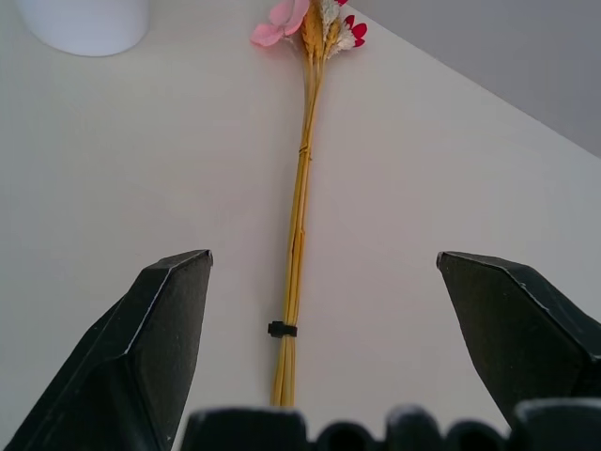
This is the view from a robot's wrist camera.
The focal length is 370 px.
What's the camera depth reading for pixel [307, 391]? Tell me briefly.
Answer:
188 mm.
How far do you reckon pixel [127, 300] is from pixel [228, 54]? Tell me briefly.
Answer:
Straight line: 252 mm.
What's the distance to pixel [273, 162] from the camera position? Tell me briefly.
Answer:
242 mm.
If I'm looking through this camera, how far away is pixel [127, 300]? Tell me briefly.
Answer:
Approximately 67 mm.
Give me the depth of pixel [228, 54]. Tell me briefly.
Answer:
275 mm from the camera.
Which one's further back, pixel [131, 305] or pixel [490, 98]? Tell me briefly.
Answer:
That would be pixel [490, 98].
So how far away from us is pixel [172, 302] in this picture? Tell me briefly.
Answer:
I'd say 72 mm.
